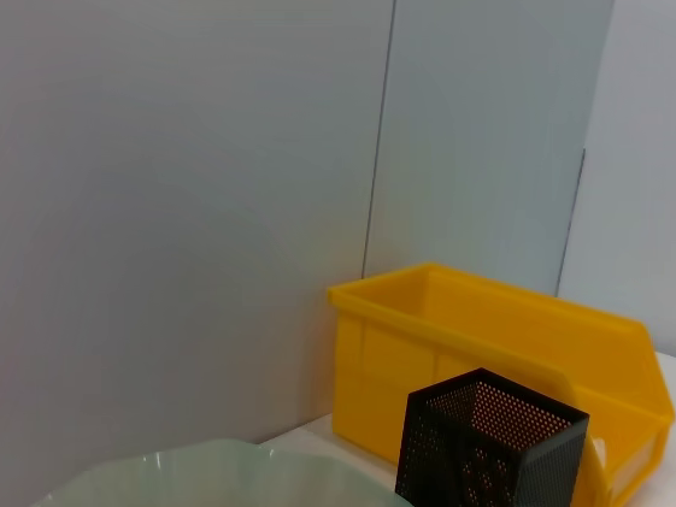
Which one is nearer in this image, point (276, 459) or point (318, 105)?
point (276, 459)

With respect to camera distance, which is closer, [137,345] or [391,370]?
[137,345]

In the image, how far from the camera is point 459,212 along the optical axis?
2.246 ft

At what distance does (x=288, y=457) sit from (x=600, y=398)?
256mm

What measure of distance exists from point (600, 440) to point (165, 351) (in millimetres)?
304

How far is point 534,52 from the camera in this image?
2.358ft

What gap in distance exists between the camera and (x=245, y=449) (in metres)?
0.43

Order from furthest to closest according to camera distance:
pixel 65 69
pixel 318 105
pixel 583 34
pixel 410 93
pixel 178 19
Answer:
pixel 583 34
pixel 410 93
pixel 318 105
pixel 178 19
pixel 65 69

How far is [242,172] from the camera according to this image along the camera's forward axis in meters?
0.46

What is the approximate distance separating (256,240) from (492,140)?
0.31m

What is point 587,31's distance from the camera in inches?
31.56

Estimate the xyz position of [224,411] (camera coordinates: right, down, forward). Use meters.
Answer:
(-0.078, 0.109, 0.504)

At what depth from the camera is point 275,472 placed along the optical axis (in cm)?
42.5

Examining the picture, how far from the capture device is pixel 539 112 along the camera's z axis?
76.0 cm

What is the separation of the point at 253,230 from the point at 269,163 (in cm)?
4.5

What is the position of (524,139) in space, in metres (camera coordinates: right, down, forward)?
(0.188, -0.116, 0.750)

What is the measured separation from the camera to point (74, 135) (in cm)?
36.4

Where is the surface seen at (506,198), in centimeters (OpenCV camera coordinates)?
(17.1, -5.6, 75.2)

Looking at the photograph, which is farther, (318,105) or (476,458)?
(318,105)

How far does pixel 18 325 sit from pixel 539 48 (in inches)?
21.94

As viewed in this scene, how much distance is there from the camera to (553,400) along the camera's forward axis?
41.6 cm

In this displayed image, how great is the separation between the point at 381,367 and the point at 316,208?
12.2 cm

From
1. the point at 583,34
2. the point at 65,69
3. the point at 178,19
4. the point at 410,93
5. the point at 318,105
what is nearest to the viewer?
the point at 65,69
